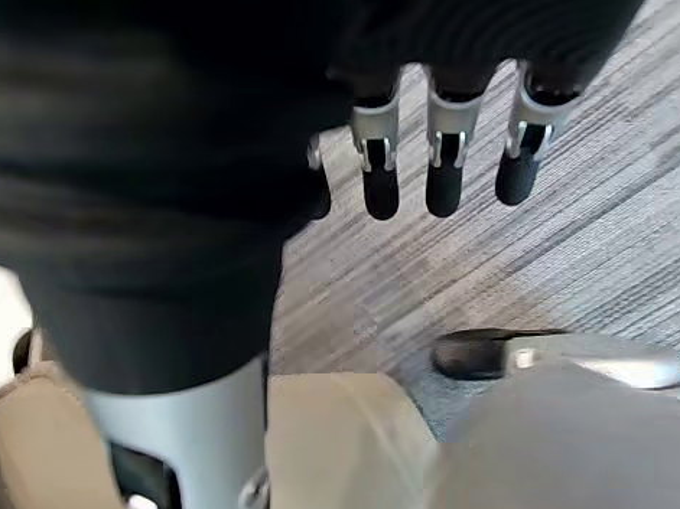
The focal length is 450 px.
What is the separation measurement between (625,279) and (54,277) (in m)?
0.625

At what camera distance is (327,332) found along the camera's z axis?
671 millimetres

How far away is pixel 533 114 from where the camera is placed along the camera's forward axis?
0.137 m

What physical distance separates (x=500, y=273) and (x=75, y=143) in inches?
23.86

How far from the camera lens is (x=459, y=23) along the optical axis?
0.208 feet

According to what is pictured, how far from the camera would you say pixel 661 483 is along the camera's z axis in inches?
4.25

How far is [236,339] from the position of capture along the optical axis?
0.069 meters

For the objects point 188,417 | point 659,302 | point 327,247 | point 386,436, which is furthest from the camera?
point 327,247

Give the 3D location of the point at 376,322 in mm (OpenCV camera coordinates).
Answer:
(53, 98, 647)

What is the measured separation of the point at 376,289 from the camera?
660 mm

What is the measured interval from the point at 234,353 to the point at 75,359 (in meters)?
0.021

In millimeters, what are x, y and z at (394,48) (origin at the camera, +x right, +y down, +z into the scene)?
(8, -28, 66)

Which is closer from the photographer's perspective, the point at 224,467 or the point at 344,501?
the point at 224,467

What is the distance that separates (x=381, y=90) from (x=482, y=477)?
0.408 ft

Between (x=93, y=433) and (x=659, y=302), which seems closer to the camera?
(x=93, y=433)

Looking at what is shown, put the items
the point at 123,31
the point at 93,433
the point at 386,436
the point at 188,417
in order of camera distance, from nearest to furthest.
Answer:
the point at 123,31 < the point at 188,417 < the point at 93,433 < the point at 386,436

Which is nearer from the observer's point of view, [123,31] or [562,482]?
[123,31]

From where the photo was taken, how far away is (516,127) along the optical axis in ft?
0.491

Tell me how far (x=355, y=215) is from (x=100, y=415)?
0.641m

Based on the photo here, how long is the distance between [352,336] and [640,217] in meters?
0.399

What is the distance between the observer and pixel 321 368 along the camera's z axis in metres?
0.660

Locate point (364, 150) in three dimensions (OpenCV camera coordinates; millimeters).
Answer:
(9, -35, 162)

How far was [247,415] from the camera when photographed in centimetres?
7.8
